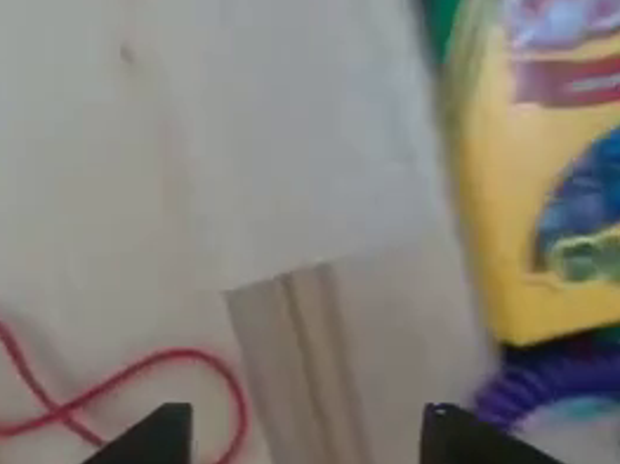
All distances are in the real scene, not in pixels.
Pixel column 618, row 123 and pixel column 27, row 97 are 11 cm apart.
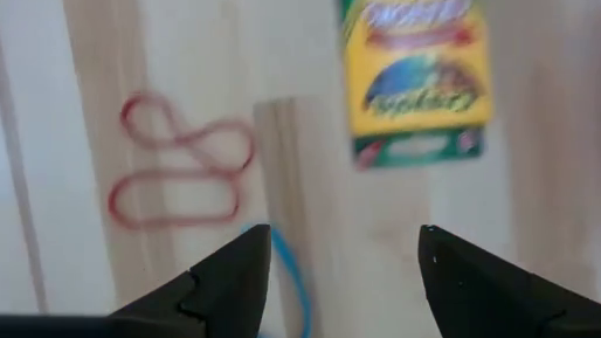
Pixel column 496, row 82 and pixel column 52, row 83 are 24 cm apart.
